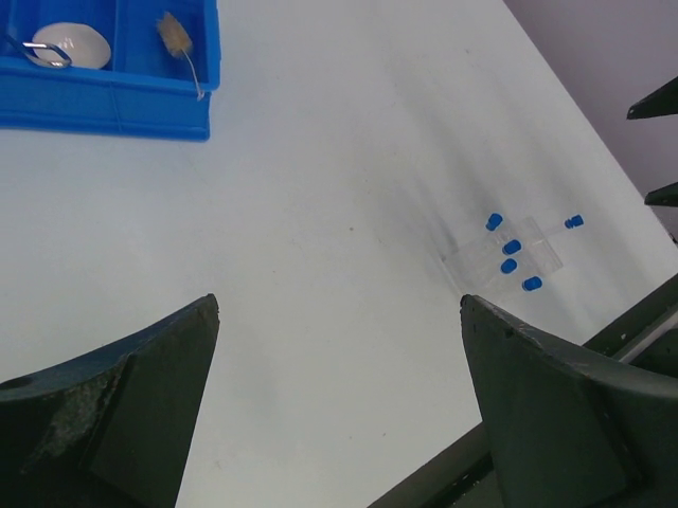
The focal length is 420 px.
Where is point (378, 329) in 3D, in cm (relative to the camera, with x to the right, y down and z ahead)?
(3.8, 7.6, 43.3)

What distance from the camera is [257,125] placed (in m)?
0.477

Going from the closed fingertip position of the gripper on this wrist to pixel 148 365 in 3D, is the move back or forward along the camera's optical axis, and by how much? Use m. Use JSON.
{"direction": "back", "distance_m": 0.053}

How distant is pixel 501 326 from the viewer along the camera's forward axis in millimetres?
111

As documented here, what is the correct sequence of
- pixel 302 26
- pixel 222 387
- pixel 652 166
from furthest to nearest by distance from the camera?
pixel 652 166 > pixel 302 26 > pixel 222 387

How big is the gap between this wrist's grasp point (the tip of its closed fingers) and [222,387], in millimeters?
255

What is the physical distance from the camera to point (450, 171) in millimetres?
553

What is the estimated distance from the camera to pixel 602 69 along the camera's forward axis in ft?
2.371

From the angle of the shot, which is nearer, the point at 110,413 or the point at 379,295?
the point at 110,413

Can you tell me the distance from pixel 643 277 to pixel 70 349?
72.5 cm

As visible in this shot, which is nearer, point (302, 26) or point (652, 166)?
point (302, 26)

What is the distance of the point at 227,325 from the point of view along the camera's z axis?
0.383 m

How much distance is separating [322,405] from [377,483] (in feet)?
0.281

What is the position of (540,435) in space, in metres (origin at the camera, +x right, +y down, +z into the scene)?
(0.043, 0.039, 0.089)

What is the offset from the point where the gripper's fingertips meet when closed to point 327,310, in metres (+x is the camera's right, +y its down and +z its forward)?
(-0.013, 0.037, 0.272)

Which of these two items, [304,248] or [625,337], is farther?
[625,337]

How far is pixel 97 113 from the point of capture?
1.250 feet

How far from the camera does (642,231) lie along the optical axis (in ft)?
2.128

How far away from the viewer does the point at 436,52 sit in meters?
0.639

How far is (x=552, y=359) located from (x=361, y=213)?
1.313 feet

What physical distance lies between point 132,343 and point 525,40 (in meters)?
0.850

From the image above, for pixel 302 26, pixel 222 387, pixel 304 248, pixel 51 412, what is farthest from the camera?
pixel 302 26

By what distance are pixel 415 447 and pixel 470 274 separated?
0.686 ft

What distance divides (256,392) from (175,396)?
0.899ft

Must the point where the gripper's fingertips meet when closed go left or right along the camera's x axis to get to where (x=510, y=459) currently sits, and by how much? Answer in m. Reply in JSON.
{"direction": "right", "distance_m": 0.045}

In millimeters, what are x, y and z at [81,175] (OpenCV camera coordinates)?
(-248, -78, 388)

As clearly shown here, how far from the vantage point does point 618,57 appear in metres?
0.698
